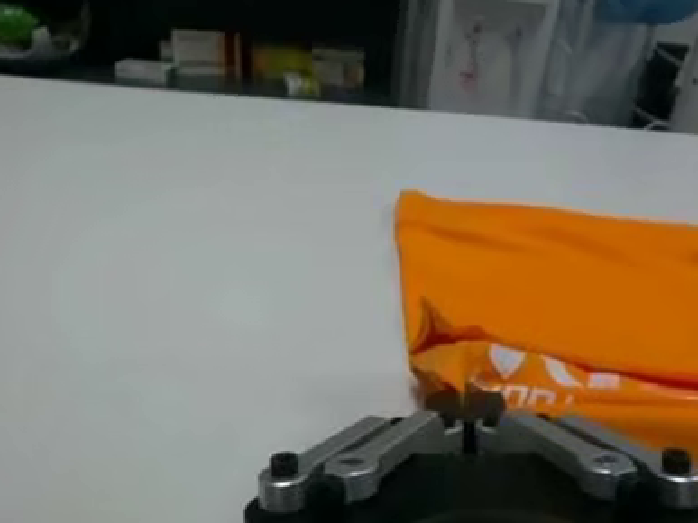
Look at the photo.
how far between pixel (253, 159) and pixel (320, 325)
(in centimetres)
~22.1 cm

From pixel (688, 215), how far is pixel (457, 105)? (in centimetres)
~109.2 cm

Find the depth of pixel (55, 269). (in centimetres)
~37.4 cm

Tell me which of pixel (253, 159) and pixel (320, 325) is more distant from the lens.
pixel (253, 159)

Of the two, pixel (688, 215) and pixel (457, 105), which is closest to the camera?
pixel (688, 215)

